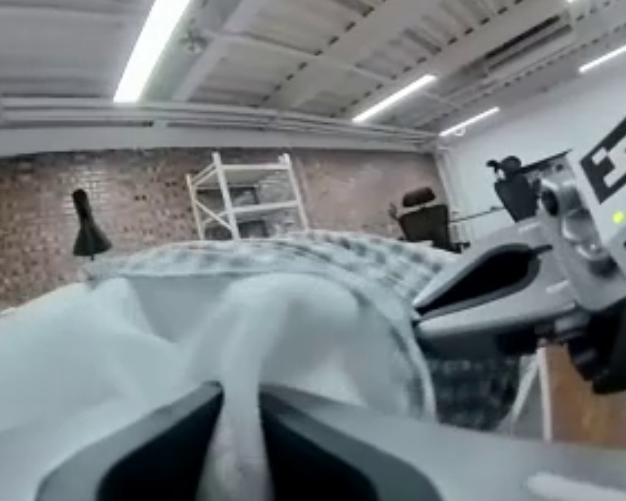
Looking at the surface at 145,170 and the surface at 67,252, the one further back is the surface at 145,170.
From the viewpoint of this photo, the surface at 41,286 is 2.17 m away.
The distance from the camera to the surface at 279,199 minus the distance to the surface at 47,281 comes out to 1.83 m.
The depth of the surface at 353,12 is 2.85 m.
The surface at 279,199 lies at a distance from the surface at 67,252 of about 2.46 m.
